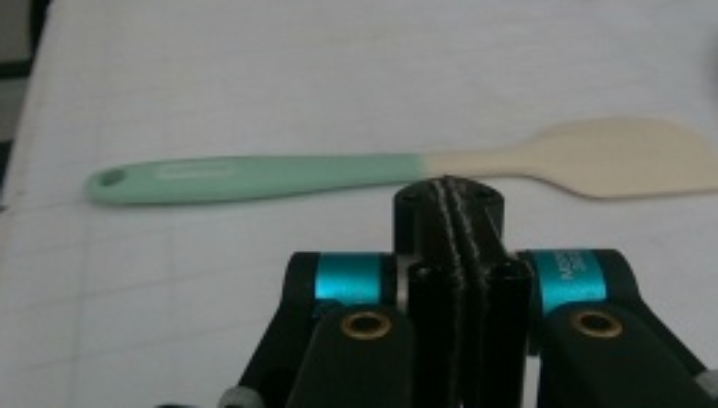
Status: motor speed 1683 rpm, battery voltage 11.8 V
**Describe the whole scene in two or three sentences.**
A spatula with a mint-green handle and a cream-coloured head lies across a white surface marked with faint lines. In the foreground, a black gripper with shiny teal bands has its fingers closed together.

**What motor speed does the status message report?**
The reported motor speed is 1683 rpm.

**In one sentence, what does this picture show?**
The picture shows a black and teal gripper in front of a green and cream spatula lying on a white surface.

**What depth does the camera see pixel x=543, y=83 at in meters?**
Approx. 0.241 m

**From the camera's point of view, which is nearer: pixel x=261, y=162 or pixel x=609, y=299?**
Pixel x=609, y=299

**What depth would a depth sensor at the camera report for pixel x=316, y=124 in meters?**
Approx. 0.220 m

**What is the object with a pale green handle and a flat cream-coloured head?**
A spatula

